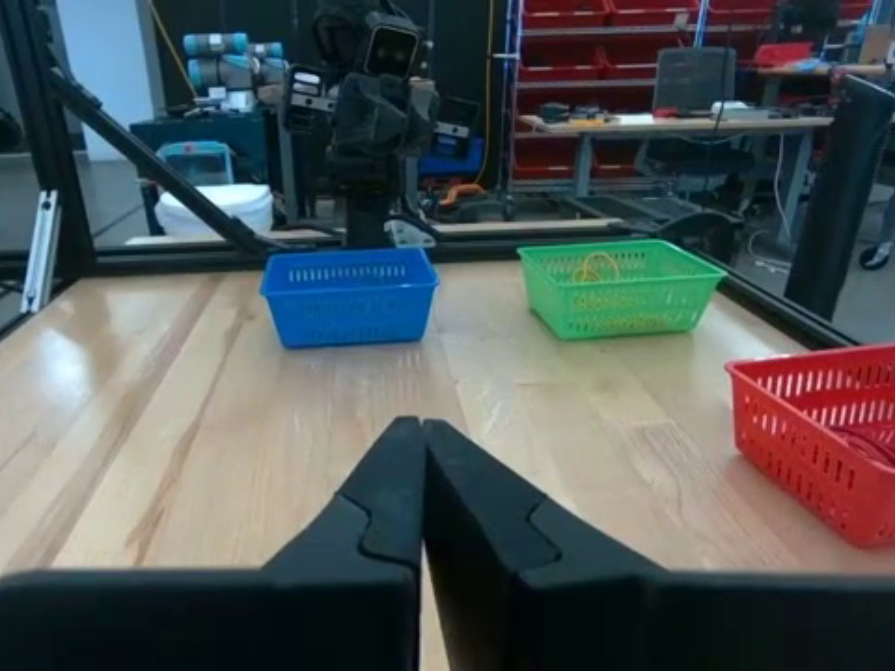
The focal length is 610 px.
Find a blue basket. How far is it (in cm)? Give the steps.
Location: (347, 297)
Endpoints: (269, 301), (433, 294)
Apparent size = √((433 - 269)² + (301 - 294)²) = 164 px
Physical size ≈ 14.0 cm
Distance from the camera = focal length · physical size / apparent size = 610 · 14.0 / 164 = 52.1 cm
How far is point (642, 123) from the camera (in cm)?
283.3
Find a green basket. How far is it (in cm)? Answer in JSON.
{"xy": [592, 301], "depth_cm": 50.5}
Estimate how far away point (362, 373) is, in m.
0.49
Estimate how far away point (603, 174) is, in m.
3.54
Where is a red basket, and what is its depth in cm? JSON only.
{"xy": [864, 397], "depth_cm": 38.0}
